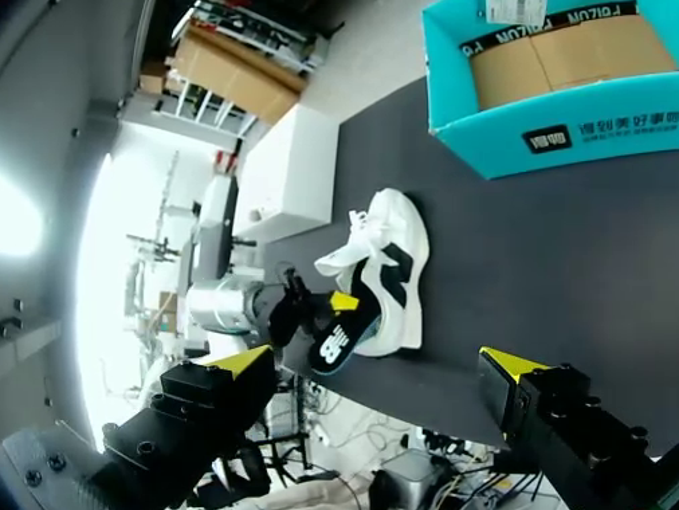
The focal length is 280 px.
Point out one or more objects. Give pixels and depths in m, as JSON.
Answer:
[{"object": "white box", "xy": [289, 164], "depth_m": 0.635}]

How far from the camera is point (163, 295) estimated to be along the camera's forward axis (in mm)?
3785

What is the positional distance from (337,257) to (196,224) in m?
2.493

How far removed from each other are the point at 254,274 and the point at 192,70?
113.77 inches

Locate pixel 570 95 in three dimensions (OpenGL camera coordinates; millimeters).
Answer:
(211, 152, -167)

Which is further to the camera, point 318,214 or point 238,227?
point 238,227

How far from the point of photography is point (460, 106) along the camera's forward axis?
1.147 ft

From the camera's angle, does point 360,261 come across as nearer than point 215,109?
Yes

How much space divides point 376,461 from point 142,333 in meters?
1.546

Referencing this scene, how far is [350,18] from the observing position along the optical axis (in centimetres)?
264.5

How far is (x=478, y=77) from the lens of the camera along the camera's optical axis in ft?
1.315

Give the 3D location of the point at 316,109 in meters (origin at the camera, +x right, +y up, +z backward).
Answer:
(-0.280, 1.501, -2.674)

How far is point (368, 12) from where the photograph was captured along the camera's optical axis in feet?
7.733

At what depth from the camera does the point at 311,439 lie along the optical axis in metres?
1.904

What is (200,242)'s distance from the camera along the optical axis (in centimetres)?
228.3

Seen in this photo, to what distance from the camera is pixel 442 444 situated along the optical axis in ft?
3.048

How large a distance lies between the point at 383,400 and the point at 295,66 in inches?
145.24

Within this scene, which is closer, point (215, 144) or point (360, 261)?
point (360, 261)
